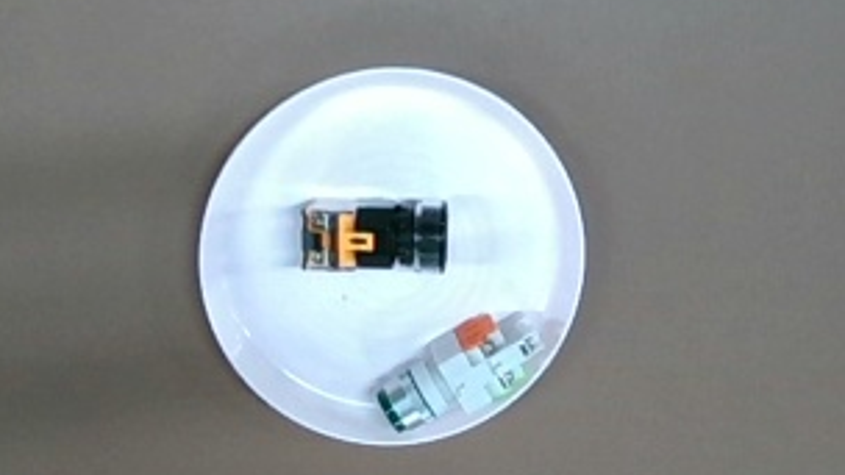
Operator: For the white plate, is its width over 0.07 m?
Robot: yes
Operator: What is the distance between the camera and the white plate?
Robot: The camera is 0.534 m from the white plate.
